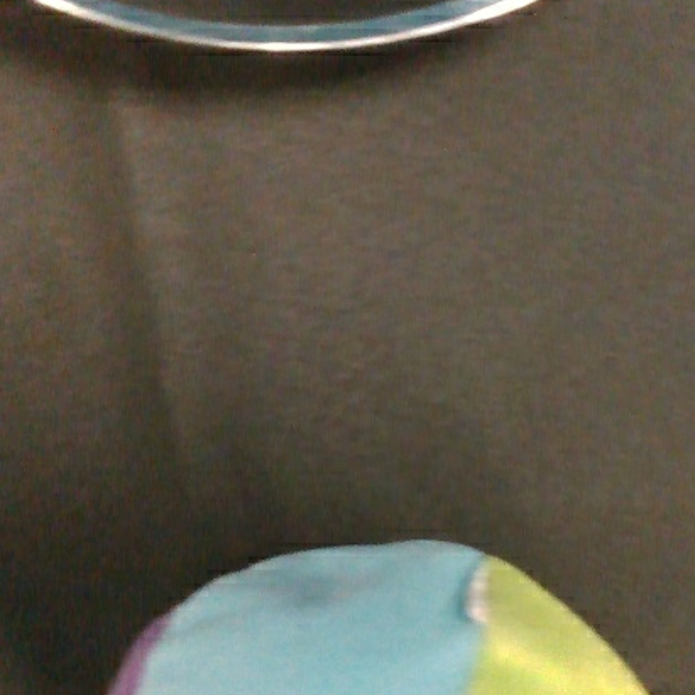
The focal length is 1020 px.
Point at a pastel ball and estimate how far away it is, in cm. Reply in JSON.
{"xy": [386, 668], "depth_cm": 15.3}
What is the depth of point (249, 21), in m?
0.230
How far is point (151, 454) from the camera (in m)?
0.235
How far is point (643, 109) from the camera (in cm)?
23.3
